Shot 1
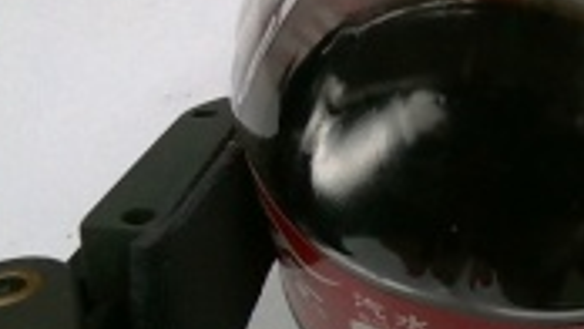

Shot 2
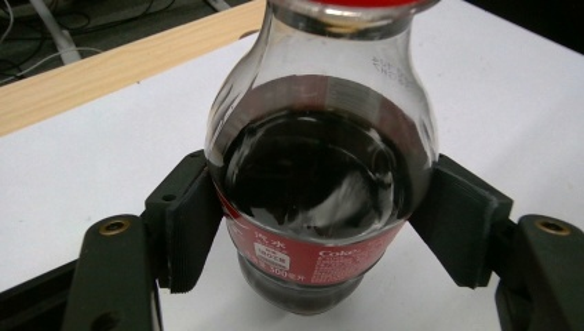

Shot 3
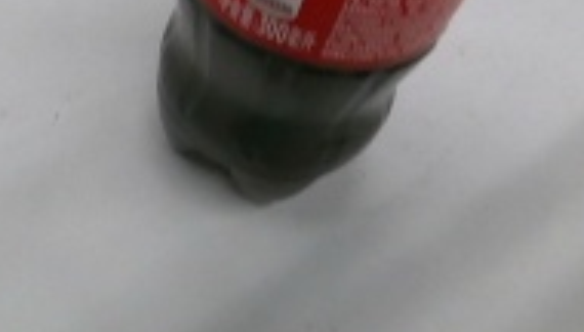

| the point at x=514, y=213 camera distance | 205 millimeters |
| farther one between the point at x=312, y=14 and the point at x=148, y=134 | the point at x=148, y=134 |
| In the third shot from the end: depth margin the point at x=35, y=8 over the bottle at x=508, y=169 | 198 millimeters |
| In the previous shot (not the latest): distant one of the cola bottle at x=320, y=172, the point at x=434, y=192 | the point at x=434, y=192 |
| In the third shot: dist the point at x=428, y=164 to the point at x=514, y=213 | 28 millimeters |
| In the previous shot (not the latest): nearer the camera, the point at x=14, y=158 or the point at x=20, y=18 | the point at x=14, y=158 |
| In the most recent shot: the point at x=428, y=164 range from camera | 206 millimeters |
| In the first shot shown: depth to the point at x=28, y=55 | 255 millimeters |
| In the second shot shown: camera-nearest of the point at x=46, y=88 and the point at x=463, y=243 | the point at x=463, y=243 |
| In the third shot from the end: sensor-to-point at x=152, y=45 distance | 252 millimeters |
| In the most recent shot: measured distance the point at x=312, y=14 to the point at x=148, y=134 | 81 millimeters |
